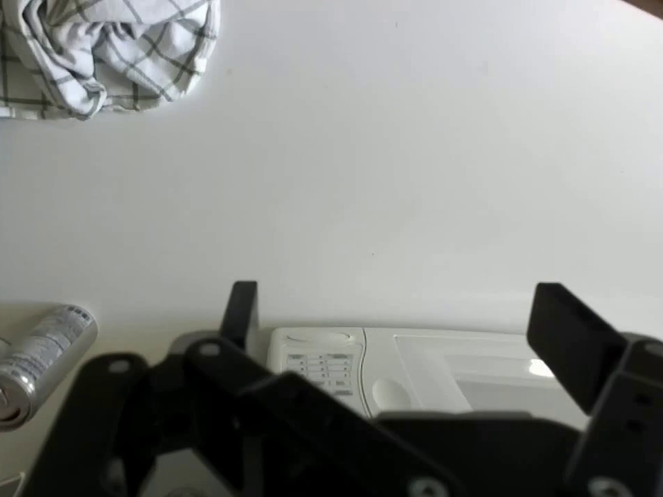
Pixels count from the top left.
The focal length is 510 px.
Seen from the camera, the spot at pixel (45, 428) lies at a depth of 23 inches.
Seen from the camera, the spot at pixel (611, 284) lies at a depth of 23 inches.
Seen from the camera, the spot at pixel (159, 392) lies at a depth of 4 inches.
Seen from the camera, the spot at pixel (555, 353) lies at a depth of 6 inches.
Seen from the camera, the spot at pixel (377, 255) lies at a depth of 22 inches.
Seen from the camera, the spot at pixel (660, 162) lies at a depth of 22 inches.
